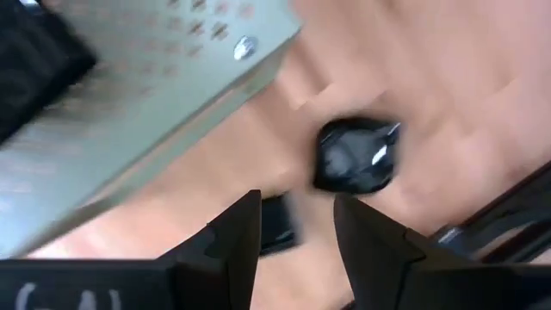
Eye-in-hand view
> Of the spot at pixel (x=15, y=247) and the spot at pixel (x=427, y=139), which has the smaller depth? Reply in plain English.
The spot at pixel (x=15, y=247) is the nearer one.
> Looking at this photo, what's the depth of the spot at pixel (x=324, y=108) (mm)? Reply in plain English.
Somewhere near 293 mm.
> What distance separates the spot at pixel (x=15, y=247) from the spot at pixel (x=255, y=177) (mm)? Reply in plain English.
About 193 mm.
> The spot at pixel (x=306, y=112) is how far from the camera (mm)? Reply in plain English.
Depth: 292 mm.
